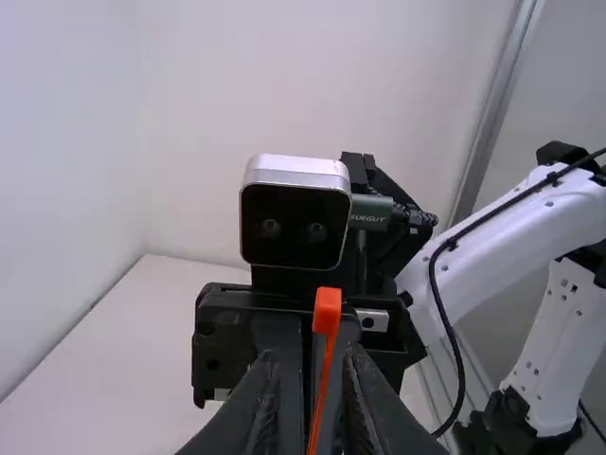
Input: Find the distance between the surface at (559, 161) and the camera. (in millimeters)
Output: ~321 mm
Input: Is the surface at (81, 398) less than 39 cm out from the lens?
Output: No
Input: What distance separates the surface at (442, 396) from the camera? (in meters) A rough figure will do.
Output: ~0.65 m
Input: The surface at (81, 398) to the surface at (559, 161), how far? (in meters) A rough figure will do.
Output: ~0.69 m
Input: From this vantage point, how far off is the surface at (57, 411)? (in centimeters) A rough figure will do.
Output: ~53 cm
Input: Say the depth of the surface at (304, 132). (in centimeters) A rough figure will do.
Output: ~87 cm
